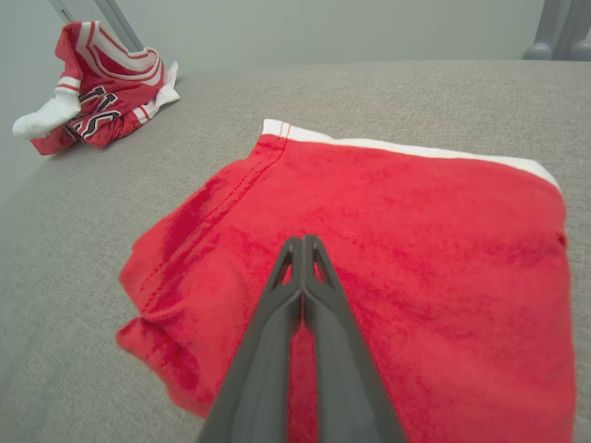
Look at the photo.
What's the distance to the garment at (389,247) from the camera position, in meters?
0.153 meters
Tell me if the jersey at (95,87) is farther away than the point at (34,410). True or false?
true
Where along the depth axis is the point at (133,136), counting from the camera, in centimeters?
34.8 centimeters
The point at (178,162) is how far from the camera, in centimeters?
28.1 centimeters
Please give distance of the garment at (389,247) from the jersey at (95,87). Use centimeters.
35.6 centimeters
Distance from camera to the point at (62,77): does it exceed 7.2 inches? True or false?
true
